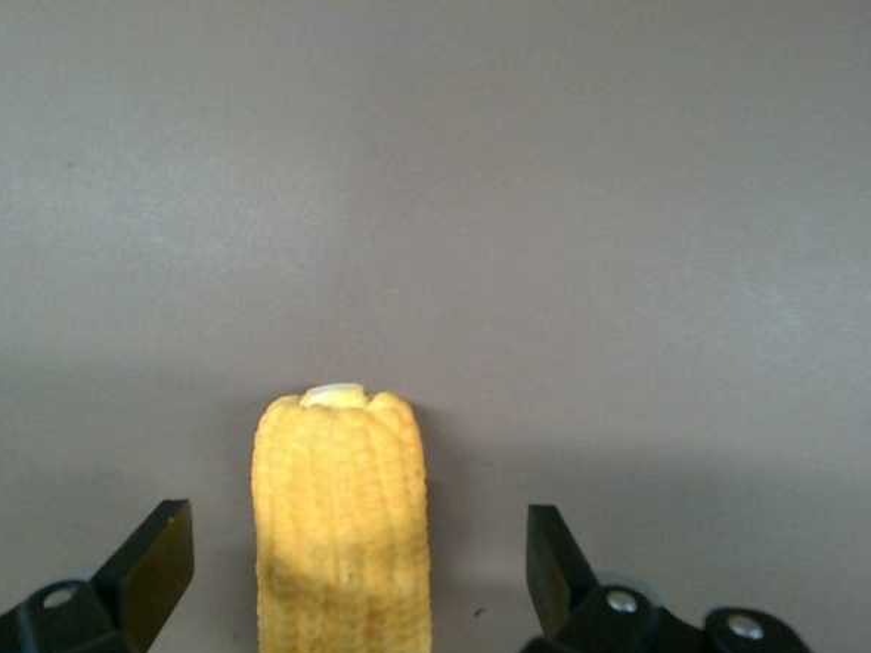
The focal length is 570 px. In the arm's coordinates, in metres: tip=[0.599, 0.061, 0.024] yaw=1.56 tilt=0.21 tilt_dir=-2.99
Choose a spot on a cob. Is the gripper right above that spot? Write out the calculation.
Cob: at (340, 522)
Where the gripper would land: (364, 517)
Gap right in the picture ≈ -0.006 m
Gap up in the picture ≈ 0.003 m
Picture right, in the arm's axes = (cos(yaw), sin(yaw)) = (cos(1.56), sin(1.56)) = (0.011, 1.000)
Picture up, in the arm's axes = (-sin(yaw), cos(yaw)) = (-1.000, 0.011)
Move = gap right · picture right + gap up · picture up = -0.006 · (0.011, 1.000) + 0.003 · (-1.000, 0.011) = (-0.003, -0.006) m
New position = tip + move = (0.599, 0.061) + (-0.003, -0.006) = (0.596, 0.055) m
Distance to move = √((-0.003)² + (-0.006)²) = 0.007 m
Lined up (within 0.02 m)? 0.007 < 0.02, so yes
